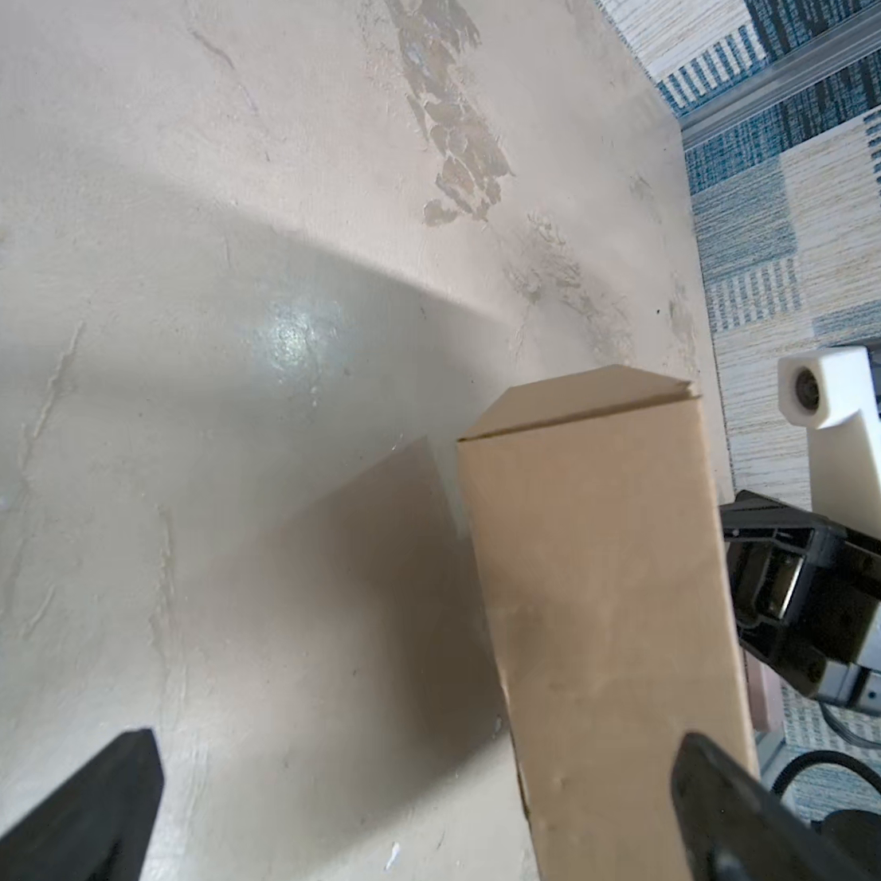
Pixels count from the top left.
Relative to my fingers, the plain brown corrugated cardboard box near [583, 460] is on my right.
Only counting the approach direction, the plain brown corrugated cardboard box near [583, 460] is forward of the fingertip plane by 4.8 cm.
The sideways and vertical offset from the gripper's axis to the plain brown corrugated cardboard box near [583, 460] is 3.8 cm to the right and 3.2 cm up.
